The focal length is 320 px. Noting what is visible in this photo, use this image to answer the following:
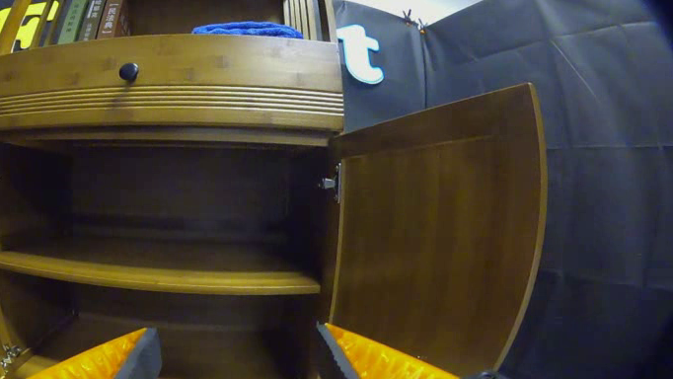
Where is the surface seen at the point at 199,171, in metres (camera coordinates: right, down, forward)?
(-0.328, -0.051, 0.710)

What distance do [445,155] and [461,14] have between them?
1290 millimetres

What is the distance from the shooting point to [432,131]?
258 millimetres

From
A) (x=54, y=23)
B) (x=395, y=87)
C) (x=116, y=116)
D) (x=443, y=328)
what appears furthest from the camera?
(x=395, y=87)

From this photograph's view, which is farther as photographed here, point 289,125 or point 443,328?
point 289,125

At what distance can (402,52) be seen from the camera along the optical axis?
4.209ft

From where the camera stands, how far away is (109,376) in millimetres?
81

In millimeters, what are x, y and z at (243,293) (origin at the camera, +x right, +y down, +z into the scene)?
(-119, 162, 396)

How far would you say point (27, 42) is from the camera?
496mm

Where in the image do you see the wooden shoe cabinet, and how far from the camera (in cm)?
[162,88], 33.3 cm

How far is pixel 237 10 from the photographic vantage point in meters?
0.745

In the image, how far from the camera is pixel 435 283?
9.74 inches

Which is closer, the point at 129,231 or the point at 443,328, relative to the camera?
the point at 443,328

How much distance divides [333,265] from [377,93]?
37.54 inches

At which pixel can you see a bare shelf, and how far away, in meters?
(152, 270), 0.396 meters

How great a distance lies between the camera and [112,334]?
1.769 ft

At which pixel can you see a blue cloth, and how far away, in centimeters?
(246, 29), 46.9 centimeters

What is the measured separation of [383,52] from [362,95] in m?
0.285

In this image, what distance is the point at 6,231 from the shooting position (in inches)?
11.69

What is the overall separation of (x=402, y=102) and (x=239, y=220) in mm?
868
